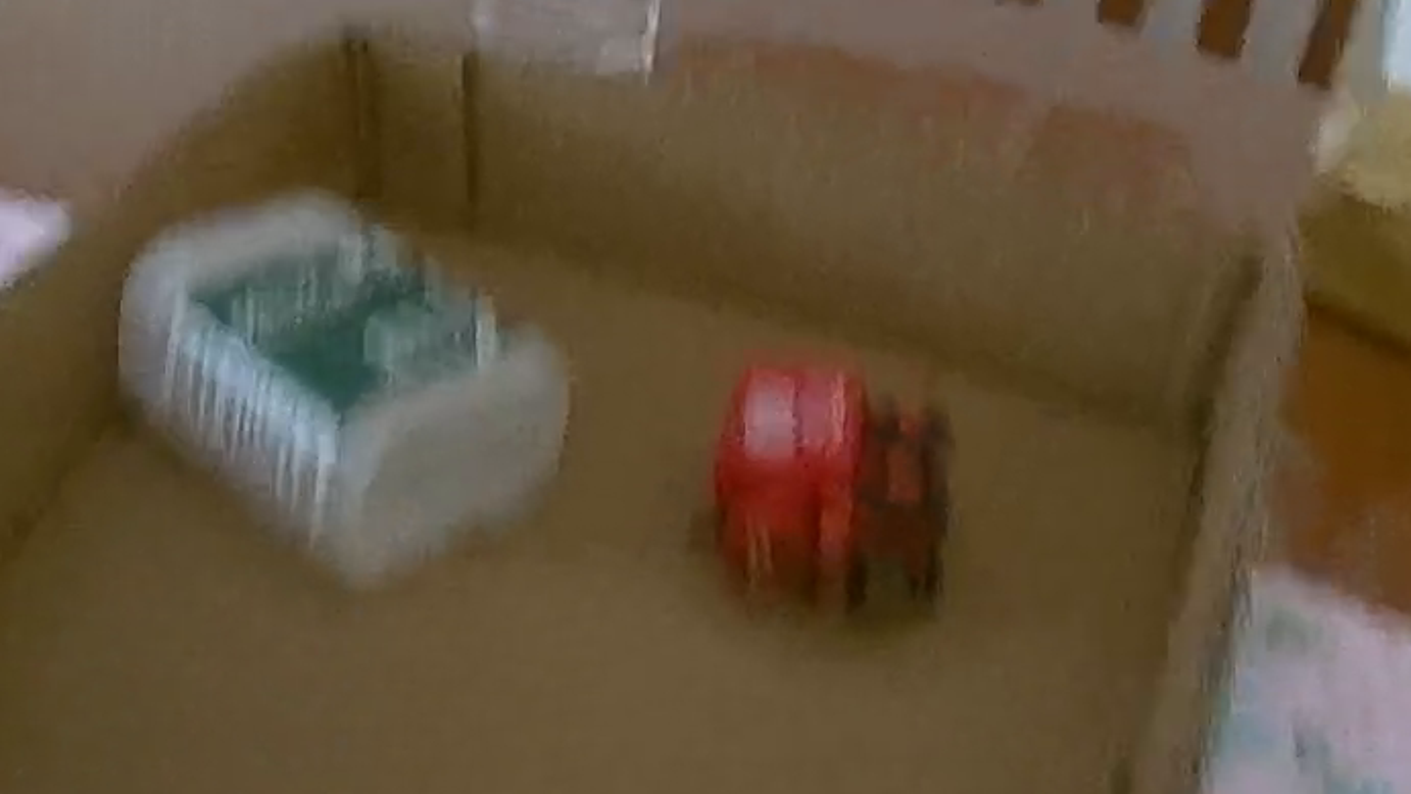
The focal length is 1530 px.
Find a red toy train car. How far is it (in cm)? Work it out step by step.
Location: (836, 488)
Edges: (714, 474), (948, 500)
Span in pixels = √((948 − 714)² + (500 − 474)²) = 235 px
Real span ≈ 4.8 cm
Depth = focal length × real span / span in pixels = 1530 × 4.8 / 235 = 31.3 cm
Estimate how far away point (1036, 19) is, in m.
0.572
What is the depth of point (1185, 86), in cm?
54.6
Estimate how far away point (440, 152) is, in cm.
38.8
